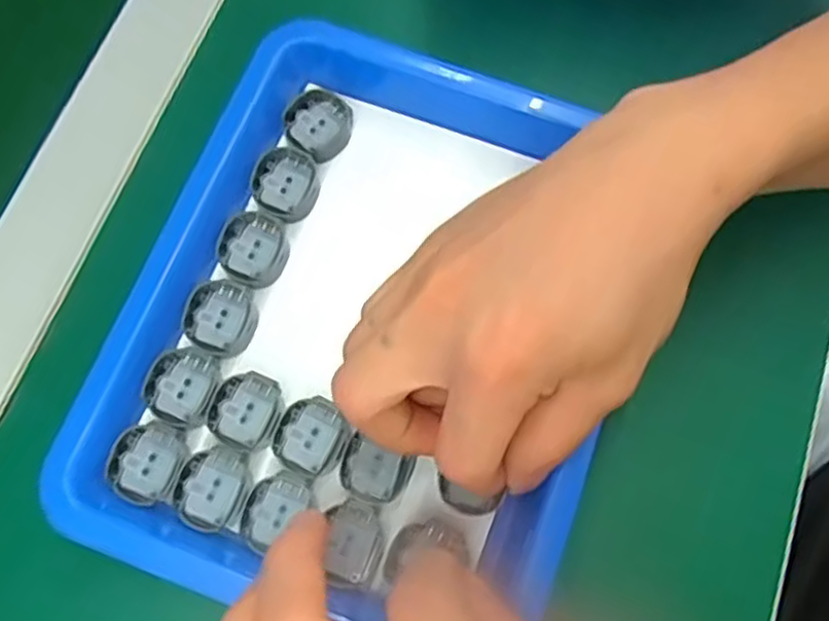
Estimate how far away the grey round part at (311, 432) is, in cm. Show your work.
Endpoints: (329, 400), (294, 470)
Real size ≈ 2.9 cm
Size in pixels = √((329 - 294)² + (470 - 400)²) = 78 px
Focal length ≈ 730 px
Depth = focal length × real size / size in pixels = 730 × 2.9 / 78 = 27.1 cm
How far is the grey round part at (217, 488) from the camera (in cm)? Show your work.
Endpoints: (215, 445), (215, 532)
Real size ≈ 3.1 cm
Size in pixels = 532 - 445 = 87 px
Depth = focal length × real size / size in pixels = 730 × 3.1 / 87 = 26.0 cm
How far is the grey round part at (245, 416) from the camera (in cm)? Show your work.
Endpoints: (262, 375), (229, 445)
Real size ≈ 2.9 cm
Size in pixels = √((262 - 229)² + (445 - 375)²) = 77 px
Depth = focal length × real size / size in pixels = 730 × 2.9 / 77 = 27.5 cm
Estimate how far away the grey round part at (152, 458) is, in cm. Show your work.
Endpoints: (166, 424), (125, 499)
Real size ≈ 3.1 cm
Size in pixels = √((166 - 125)² + (499 - 424)²) = 85 px
Depth = focal length × real size / size in pixels = 730 × 3.1 / 85 = 26.6 cm
